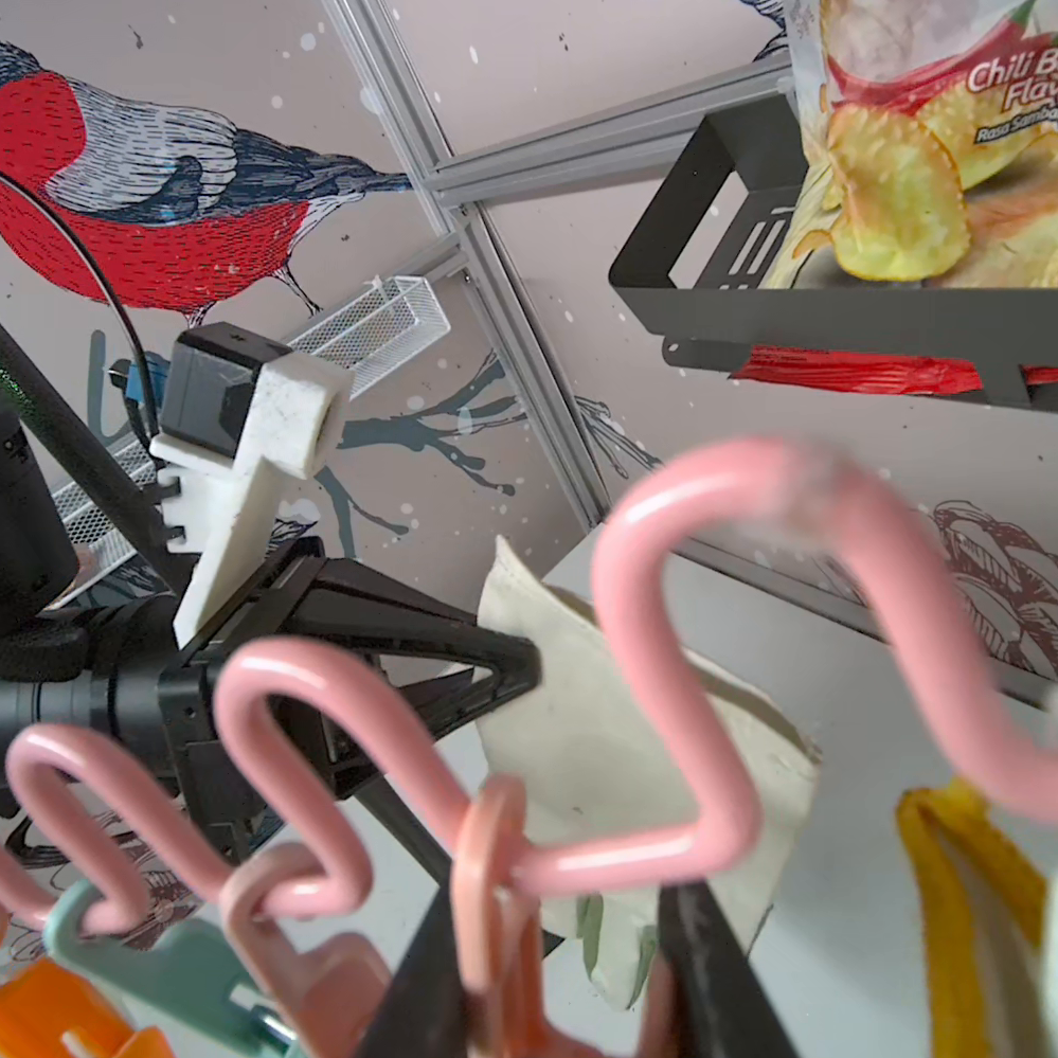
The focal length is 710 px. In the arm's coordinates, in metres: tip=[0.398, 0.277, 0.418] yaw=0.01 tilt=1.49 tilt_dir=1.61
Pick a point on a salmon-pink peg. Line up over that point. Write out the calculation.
Salmon-pink peg: at (502, 911)
Going straight down, the gripper lands at: (570, 888)
Error right in the picture: about -0.003 m
Error up in the picture: about -0.009 m
Picture right, in the arm's axes = (cos(yaw), sin(yaw)) = (cos(0.01), sin(0.01)) = (1.000, 0.010)
Picture up, in the arm's axes = (-sin(yaw), cos(yaw)) = (-0.010, 1.000)
Move = error right * picture right + error up * picture up = -0.003 * (1.000, 0.010) + (-0.009) * (-0.010, 1.000) = (-0.003, -0.009) m
Target = tip + move = (0.398, 0.277) + (-0.003, -0.009) = (0.395, 0.268) m
Length of the move = sqrt((-0.003)^2 + (-0.009)^2) = 0.009 m
Already lined up (within 0.02 m)? 0.009 < 0.02, so yes
